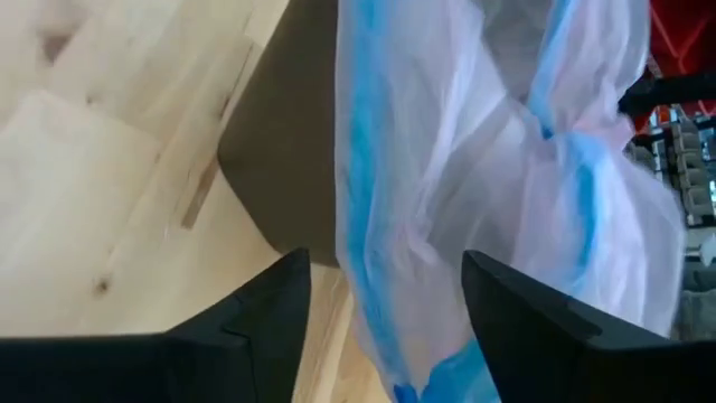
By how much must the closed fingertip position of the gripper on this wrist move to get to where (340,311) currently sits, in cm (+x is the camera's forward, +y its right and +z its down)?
(26.7, -3.1, 9.2)

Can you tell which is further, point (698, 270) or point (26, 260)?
point (698, 270)

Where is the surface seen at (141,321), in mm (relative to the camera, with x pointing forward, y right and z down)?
(263, -160, 85)

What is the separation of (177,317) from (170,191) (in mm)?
99

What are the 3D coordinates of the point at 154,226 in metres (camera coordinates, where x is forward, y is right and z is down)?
(0.279, -0.160, 0.017)

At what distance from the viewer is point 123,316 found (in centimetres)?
25.6

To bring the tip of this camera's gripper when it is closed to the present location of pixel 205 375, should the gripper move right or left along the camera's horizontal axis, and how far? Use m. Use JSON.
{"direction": "left", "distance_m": 0.029}

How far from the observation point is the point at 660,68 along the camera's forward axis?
1.838 metres

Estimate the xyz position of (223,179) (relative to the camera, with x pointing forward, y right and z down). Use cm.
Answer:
(32.0, -12.2, -2.2)

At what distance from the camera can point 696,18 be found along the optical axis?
5.658ft

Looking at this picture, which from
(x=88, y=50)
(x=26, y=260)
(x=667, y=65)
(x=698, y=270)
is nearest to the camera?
(x=26, y=260)

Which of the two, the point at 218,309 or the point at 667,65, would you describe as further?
the point at 667,65

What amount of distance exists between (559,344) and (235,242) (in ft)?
0.961

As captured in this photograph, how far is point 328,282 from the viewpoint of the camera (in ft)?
1.220

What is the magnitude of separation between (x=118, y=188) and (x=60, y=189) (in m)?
0.033

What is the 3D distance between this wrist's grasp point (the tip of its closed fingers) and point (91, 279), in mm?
243

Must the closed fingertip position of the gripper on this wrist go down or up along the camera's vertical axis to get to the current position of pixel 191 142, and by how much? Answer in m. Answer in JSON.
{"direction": "up", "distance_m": 0.072}

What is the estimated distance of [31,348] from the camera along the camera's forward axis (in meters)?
0.034

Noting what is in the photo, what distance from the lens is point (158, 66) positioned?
0.301 meters

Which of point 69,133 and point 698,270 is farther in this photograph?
point 698,270

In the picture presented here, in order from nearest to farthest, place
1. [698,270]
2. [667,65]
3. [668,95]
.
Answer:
[668,95] → [667,65] → [698,270]

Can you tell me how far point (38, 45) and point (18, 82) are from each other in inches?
1.24

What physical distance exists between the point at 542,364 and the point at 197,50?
35.7 cm

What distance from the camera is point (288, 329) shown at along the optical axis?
0.079 metres

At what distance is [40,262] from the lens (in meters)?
0.233

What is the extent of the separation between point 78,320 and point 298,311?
23.7 centimetres

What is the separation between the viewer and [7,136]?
234 mm
